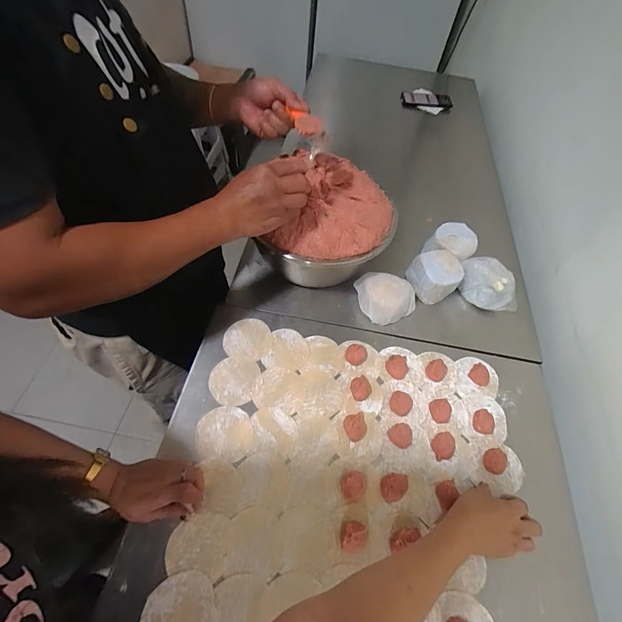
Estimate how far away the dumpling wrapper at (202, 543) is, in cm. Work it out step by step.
Endpoints: (211, 513), (212, 580)
Physical size ≈ 8.6 cm
Size in pixels = sqrt((212 - 211)^2 + (580 - 513)^2) = 67 px
Focal length ≈ 350 px
Depth = focal length * physical size / size in pixels = 350 * 8.6 / 67 = 44.9 cm
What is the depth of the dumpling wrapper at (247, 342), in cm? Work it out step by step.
Endpoints: (222, 339), (272, 339)
Physical size ≈ 8.6 cm
Size in pixels = 272 - 222 = 50 px
Depth = focal length * physical size / size in pixels = 350 * 8.6 / 50 = 60.2 cm
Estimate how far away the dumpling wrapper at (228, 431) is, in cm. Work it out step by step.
Endpoints: (194, 435), (254, 434)
Physical size ≈ 8.9 cm
Size in pixels = sqrt((254 - 194)^2 + (435 - 434)^2) = 60 px
Depth = focal length * physical size / size in pixels = 350 * 8.9 / 60 = 51.9 cm
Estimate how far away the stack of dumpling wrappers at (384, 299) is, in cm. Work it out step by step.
Endpoints: (357, 299), (415, 299)
Physical size ≈ 11.0 cm
Size in pixels = 415 - 357 = 58 px
Depth = focal length * physical size / size in pixels = 350 * 11.0 / 58 = 66.4 cm
